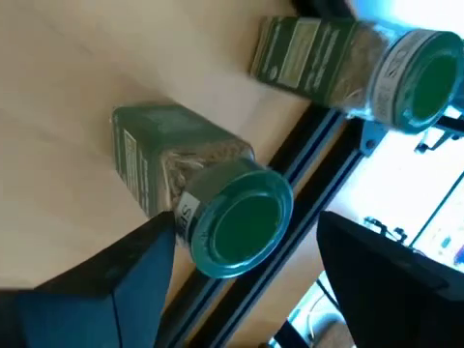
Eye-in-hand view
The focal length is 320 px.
Q: how far are the fingertips from the green-lidded spice jar located at 190,172 (centimeters)? Round it. Return JSON. Answer: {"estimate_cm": 3}
